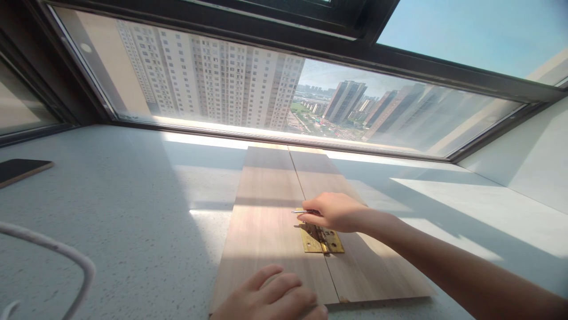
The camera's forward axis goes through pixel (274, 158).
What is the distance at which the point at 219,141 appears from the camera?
579mm

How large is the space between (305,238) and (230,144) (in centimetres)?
46.7

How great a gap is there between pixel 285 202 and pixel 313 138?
57.1 centimetres

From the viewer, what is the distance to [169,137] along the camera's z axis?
21.99 inches

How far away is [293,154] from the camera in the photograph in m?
0.546

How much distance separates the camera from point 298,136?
0.766 meters

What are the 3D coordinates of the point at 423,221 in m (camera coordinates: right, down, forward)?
(0.396, 0.224, 0.369)

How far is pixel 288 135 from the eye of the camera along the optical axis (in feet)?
2.439

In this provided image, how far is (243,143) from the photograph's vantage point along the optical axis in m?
0.586

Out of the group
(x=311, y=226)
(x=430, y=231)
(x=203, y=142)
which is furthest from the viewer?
(x=203, y=142)

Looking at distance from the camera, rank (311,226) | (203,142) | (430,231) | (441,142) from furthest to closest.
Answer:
(441,142), (203,142), (430,231), (311,226)

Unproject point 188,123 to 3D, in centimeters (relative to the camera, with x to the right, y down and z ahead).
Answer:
(-39.4, -20.9, 63.1)

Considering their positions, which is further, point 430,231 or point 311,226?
point 430,231

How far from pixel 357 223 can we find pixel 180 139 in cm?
64.6

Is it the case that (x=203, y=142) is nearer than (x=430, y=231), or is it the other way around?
(x=430, y=231)

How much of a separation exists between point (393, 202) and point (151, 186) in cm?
65.8

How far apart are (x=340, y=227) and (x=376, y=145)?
822mm

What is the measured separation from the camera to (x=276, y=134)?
28.71 inches

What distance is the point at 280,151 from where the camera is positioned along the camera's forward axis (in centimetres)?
55.3

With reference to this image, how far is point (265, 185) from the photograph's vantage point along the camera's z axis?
370mm

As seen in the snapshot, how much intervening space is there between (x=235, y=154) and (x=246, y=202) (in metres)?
0.256

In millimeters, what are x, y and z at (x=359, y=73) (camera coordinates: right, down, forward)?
(295, -389, 480)
